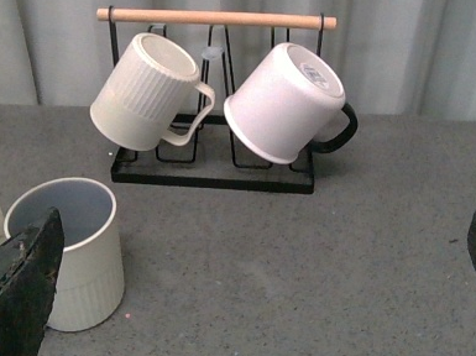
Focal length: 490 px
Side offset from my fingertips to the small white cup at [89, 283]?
The horizontal offset in the image from the tool tip to the small white cup at [89, 283] is 10 cm left.
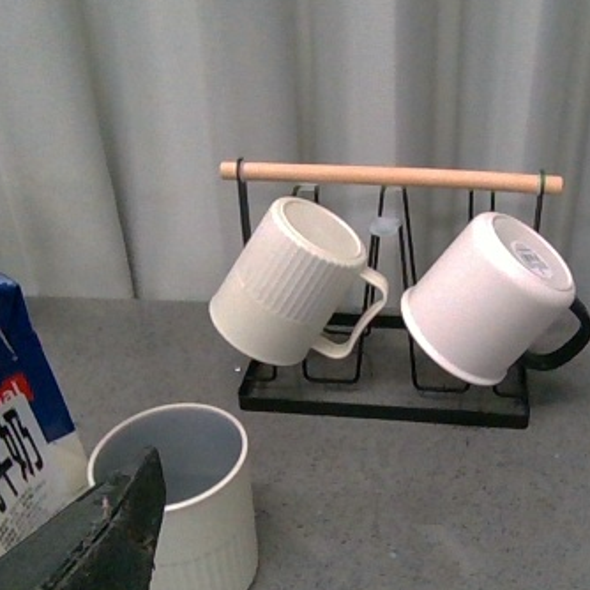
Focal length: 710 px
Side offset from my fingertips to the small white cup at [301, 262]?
The horizontal offset in the image from the tool tip to the small white cup at [301, 262] is 6 cm left.
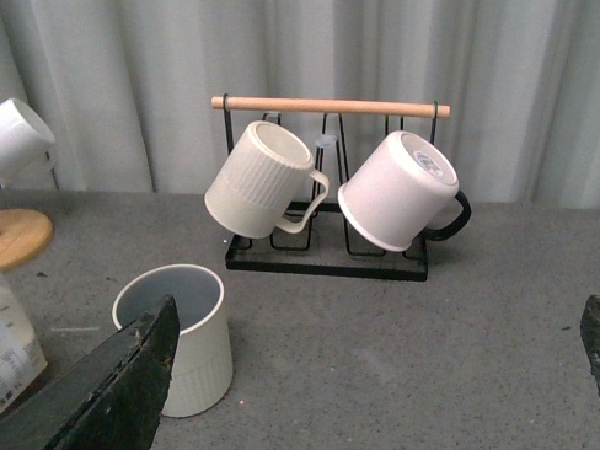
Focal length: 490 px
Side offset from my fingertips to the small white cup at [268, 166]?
The horizontal offset in the image from the tool tip to the small white cup at [268, 166] is 7 cm left.
